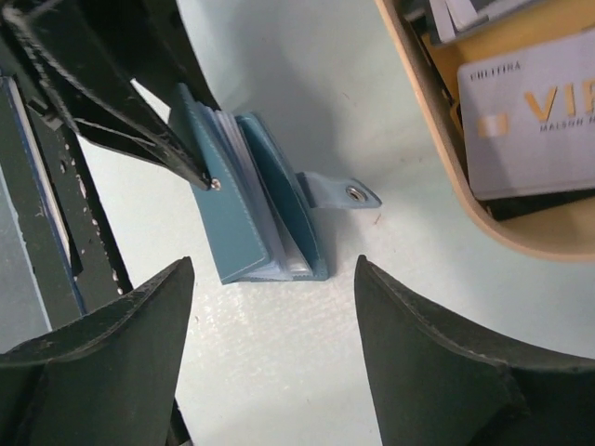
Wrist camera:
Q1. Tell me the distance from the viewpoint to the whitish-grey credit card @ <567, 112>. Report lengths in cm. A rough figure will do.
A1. About 15 centimetres.

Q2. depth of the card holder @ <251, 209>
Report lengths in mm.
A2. Looks like 204 millimetres.

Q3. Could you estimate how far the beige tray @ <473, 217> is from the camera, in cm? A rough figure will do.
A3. Roughly 15 centimetres from the viewpoint.

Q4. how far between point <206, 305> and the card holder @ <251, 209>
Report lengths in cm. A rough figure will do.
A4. Looks like 11 centimetres.

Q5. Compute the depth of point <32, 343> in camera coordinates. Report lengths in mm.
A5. It's 75 millimetres away.

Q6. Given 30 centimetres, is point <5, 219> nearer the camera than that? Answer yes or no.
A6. no

